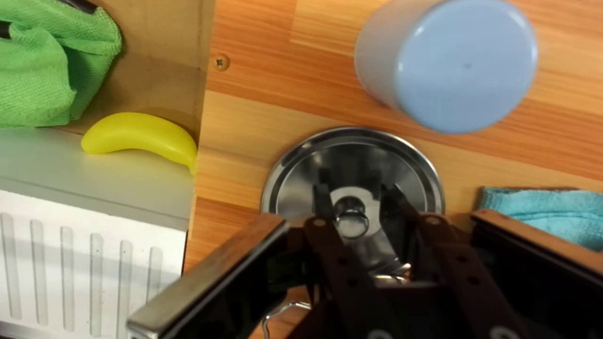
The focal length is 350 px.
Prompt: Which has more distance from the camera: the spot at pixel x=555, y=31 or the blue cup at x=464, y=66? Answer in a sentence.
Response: For the blue cup at x=464, y=66 versus the spot at pixel x=555, y=31, the deeper object is the spot at pixel x=555, y=31.

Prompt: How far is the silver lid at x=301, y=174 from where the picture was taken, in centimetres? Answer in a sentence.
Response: The silver lid at x=301, y=174 is at a depth of 17.8 cm.

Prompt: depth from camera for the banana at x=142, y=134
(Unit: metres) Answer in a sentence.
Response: The estimated depth of the banana at x=142, y=134 from the camera is 0.271 m.

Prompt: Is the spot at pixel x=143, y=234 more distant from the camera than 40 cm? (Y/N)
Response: N.

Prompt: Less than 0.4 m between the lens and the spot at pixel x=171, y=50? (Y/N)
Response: Y.

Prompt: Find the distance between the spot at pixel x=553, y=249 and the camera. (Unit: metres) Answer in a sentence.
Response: The distance from the camera to the spot at pixel x=553, y=249 is 0.103 m.

